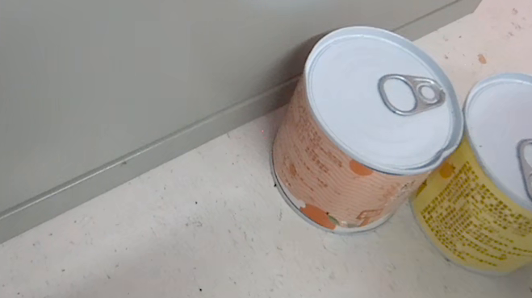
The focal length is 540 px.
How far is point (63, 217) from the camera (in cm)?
24.8
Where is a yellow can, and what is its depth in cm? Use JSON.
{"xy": [525, 183], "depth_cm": 23.5}
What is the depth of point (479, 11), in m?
0.391
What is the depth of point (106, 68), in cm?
19.3
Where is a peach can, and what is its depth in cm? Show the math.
Position in the image: (375, 119)
Edge pixels: (287, 200), (425, 54)
Size in pixels = √((425 − 287)² + (200 − 54)²) = 201 px
True size ≈ 9.5 cm
Distance = focal length × true size / size in pixels = 540 × 9.5 / 201 = 25.5 cm
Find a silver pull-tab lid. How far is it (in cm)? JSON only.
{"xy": [429, 95], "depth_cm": 25.3}
